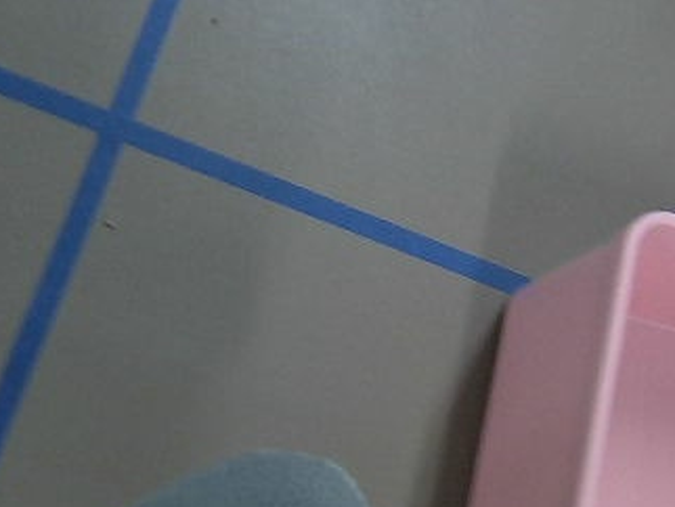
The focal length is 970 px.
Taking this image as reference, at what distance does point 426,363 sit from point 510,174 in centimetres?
9.3

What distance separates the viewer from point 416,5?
43.0 centimetres

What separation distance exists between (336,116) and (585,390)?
0.524ft

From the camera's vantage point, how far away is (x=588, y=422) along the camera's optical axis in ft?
1.021

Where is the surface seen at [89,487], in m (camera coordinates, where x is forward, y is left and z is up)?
(0.355, 0.093, -0.087)

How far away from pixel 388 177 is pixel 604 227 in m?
0.104

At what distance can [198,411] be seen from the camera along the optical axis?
37.1cm

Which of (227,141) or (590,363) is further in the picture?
(227,141)

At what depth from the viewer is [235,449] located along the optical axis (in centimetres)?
37.3

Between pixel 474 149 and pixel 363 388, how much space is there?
116mm

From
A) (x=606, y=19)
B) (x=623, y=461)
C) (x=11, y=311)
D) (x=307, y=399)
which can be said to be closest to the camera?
(x=11, y=311)

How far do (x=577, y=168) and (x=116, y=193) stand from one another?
0.203 metres

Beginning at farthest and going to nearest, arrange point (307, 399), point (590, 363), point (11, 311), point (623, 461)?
point (623, 461) > point (307, 399) > point (11, 311) > point (590, 363)

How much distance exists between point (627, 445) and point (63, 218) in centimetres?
25.6

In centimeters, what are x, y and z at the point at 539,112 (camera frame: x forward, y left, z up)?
(43.9, -9.0, 6.3)

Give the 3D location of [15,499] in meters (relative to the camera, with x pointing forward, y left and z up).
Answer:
(0.347, 0.118, -0.090)

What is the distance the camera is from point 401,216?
410mm

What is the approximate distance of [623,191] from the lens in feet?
1.458

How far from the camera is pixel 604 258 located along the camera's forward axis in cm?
33.7

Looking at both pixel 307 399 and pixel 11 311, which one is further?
pixel 307 399

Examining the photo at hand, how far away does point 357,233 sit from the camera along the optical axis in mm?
403

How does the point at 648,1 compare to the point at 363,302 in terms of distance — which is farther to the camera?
the point at 648,1

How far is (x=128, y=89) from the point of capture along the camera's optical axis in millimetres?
387
